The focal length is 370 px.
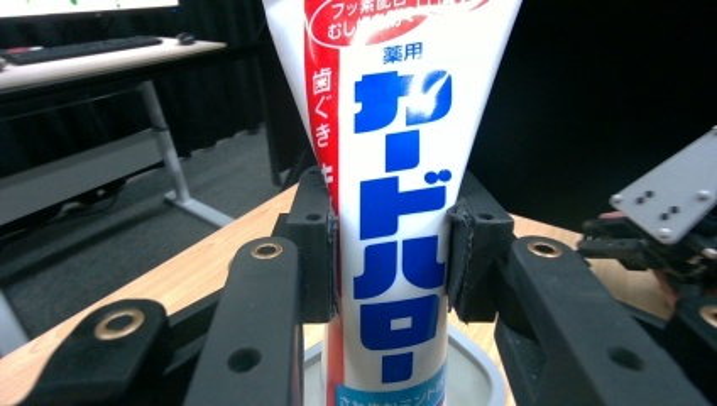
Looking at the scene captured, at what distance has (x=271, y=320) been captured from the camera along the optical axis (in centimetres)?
5.6

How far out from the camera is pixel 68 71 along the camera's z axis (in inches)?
36.77

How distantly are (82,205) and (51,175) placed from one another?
20.43 inches

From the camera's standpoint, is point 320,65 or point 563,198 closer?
point 320,65

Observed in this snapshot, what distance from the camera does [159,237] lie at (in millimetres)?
1572

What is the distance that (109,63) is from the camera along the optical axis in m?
1.003

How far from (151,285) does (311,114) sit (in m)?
0.385

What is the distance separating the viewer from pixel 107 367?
0.051m

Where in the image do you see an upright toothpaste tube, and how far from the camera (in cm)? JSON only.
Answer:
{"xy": [398, 170], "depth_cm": 8.5}

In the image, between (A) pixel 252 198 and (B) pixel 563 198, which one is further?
(A) pixel 252 198

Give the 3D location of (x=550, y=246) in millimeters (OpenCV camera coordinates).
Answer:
(40, 9, 76)

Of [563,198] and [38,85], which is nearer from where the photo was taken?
[563,198]

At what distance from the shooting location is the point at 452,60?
0.080 meters

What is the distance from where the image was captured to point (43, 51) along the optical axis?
1.156 metres

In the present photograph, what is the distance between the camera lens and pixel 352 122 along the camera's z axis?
0.270 feet

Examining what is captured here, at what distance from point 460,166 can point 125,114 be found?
2.149m

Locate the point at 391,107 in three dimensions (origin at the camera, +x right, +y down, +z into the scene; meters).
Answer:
(0.007, -0.021, 0.081)

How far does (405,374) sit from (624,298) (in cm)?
34.1
